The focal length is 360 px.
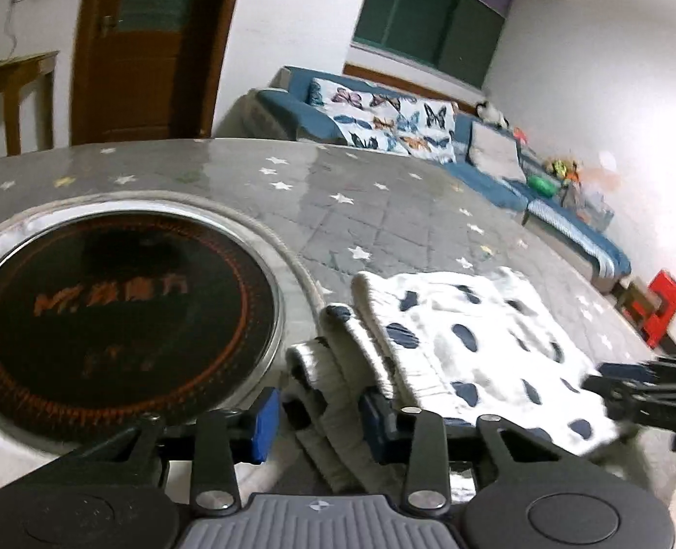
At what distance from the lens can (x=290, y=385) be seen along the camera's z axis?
0.572ft

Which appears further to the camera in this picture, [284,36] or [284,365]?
[284,36]

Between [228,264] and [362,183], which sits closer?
[228,264]

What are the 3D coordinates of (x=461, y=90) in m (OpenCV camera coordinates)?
(1.184, -1.777, 3.008)

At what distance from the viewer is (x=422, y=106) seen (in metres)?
2.271

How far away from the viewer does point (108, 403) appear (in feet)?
0.489

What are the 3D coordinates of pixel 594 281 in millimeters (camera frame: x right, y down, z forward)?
(1756, -1, 2033)

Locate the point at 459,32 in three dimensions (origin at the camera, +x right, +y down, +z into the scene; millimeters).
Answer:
(1222, -2434, 2873)

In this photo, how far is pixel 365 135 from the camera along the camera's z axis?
200.3 centimetres

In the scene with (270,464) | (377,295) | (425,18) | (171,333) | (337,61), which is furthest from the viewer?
(425,18)

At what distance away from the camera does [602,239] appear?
2291mm

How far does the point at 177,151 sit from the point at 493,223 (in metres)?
0.474

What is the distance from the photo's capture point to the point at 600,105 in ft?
7.445

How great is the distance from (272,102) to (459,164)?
150.9 centimetres

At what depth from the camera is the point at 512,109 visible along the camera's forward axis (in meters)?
3.102

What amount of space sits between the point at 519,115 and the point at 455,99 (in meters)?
0.704

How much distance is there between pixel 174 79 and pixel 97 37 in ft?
1.976

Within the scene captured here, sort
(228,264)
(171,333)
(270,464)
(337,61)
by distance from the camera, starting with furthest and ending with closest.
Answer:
1. (337,61)
2. (228,264)
3. (171,333)
4. (270,464)

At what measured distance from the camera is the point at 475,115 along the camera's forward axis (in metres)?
3.003

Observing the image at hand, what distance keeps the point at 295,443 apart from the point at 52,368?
143 millimetres

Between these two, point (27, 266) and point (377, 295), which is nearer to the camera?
point (377, 295)

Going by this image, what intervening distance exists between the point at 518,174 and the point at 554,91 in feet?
3.435

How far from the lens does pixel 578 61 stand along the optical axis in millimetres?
2332
